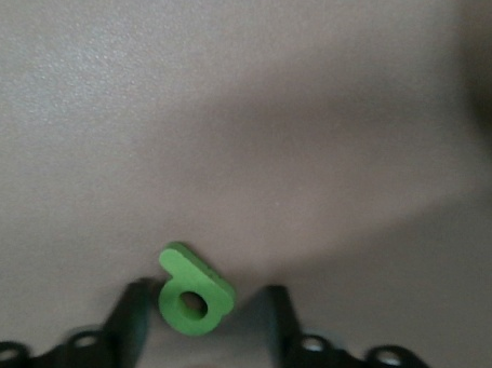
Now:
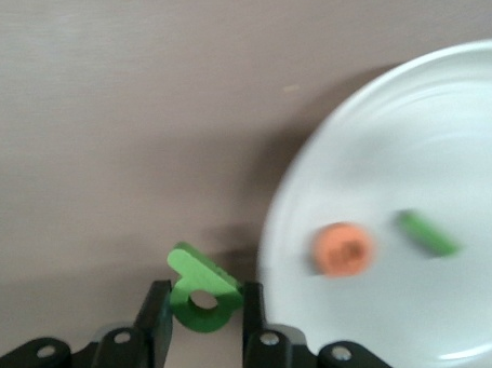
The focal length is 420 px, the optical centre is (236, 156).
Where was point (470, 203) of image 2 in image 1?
out of view
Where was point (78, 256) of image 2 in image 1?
[253, 129]
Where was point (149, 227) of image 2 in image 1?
[340, 59]
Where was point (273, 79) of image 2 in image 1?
out of view
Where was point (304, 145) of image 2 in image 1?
out of view
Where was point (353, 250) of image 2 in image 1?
out of view
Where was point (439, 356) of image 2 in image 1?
out of view
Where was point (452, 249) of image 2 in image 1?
out of view
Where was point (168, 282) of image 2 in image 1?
on the gripper
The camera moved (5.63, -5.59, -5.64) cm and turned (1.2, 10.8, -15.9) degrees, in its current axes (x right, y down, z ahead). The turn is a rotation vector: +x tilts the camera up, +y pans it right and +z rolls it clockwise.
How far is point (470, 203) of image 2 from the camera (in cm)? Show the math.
Match in image 1: out of view, so can't triangulate
Depth by eye ≈ 20.3 cm
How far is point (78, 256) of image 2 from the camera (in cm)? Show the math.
Match in image 1: (253, 129)
Lens distortion: small
Corrected for the turn = (253, 129) rotated by (-1.2, -10.8, 15.9) degrees = (180, 132)
Parallax in y = 132 − 256 = -124 px
Pixels from centre = 132 − 156 = -24 px
Depth = (focal length × move down − pixels from centre × move ahead) ÷ parallax = (420 × (-5.59) − (-24) × (-5.64)) ÷ (-124) = (-2347.8 − 135.36) ÷ (-124) = -2483.16 ÷ (-124) = 20.0 cm
